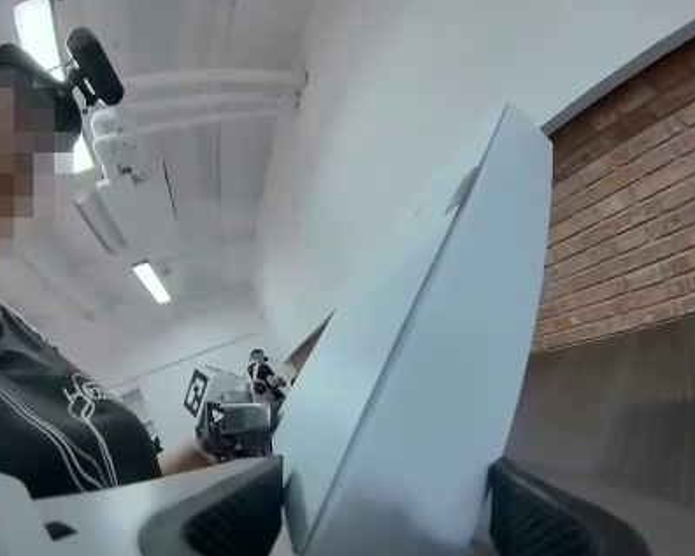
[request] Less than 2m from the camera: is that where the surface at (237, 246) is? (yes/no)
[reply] No.
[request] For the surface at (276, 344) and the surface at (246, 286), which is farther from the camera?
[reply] Farther: the surface at (246, 286)
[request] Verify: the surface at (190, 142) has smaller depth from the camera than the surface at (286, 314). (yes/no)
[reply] Yes.
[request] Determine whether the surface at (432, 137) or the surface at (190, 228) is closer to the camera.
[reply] The surface at (432, 137), it seems.
